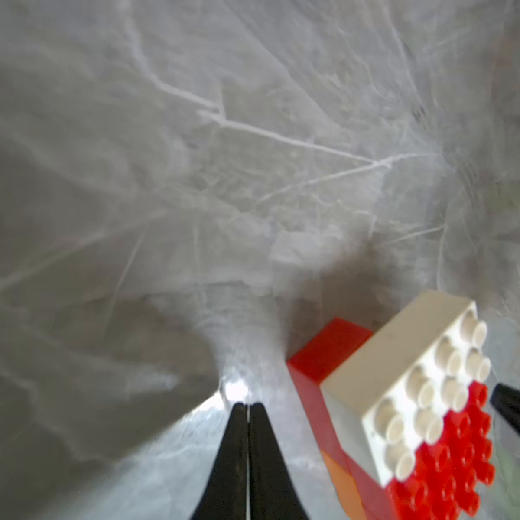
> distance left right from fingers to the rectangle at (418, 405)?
57 mm right
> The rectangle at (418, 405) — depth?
~98 mm
